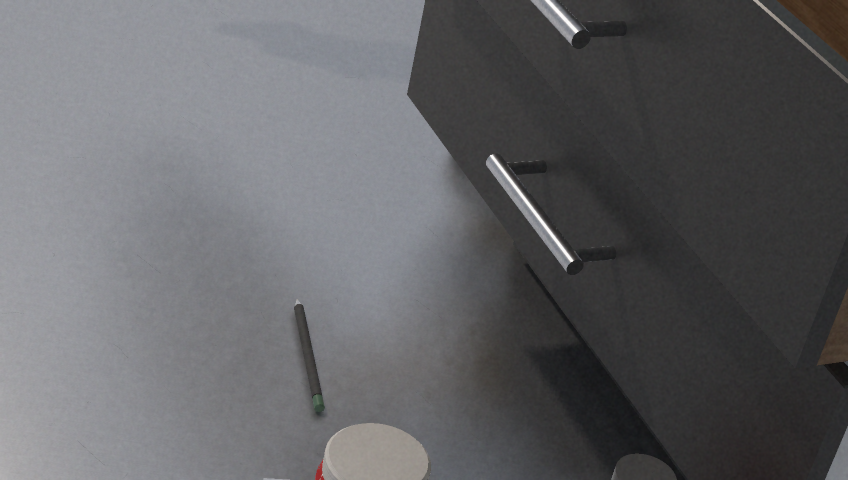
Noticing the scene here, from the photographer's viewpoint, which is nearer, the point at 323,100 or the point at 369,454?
the point at 369,454

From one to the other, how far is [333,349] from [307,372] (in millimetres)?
40

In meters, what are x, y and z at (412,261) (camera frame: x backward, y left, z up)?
(-1.285, 0.009, -0.017)

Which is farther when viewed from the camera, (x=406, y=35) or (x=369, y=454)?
(x=406, y=35)

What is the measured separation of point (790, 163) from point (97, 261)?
2.123ft

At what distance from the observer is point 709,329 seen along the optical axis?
84.3cm

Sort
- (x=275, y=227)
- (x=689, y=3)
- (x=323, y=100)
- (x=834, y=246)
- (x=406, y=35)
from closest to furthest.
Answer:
(x=834, y=246)
(x=689, y=3)
(x=275, y=227)
(x=323, y=100)
(x=406, y=35)

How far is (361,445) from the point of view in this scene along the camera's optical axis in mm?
898

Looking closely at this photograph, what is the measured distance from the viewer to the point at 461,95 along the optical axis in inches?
42.96

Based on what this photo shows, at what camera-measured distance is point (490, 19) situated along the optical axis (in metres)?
1.043

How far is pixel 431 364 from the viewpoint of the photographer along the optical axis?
118.0 cm

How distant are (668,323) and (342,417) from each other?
0.312 m

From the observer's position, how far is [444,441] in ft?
3.647

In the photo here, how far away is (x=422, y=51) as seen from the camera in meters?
1.143

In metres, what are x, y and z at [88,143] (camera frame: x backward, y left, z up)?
(-1.344, 0.281, 0.081)

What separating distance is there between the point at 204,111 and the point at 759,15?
2.549ft

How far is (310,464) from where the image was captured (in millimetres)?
1069
